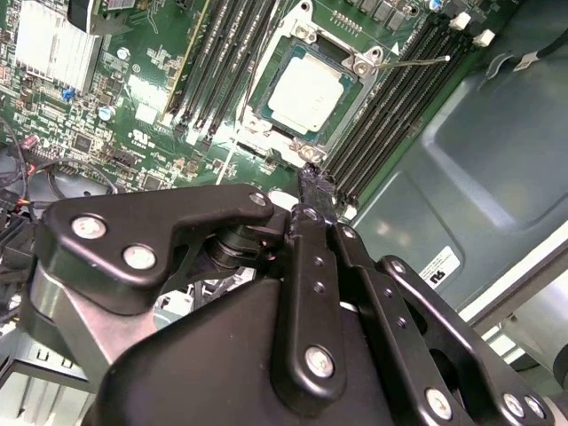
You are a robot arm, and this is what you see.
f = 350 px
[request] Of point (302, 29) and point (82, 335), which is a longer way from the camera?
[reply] point (302, 29)
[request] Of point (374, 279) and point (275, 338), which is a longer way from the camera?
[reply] point (374, 279)
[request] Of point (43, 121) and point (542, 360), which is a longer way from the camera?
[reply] point (542, 360)
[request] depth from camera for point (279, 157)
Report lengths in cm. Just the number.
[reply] 27.5
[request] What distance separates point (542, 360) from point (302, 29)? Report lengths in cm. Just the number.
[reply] 35.3
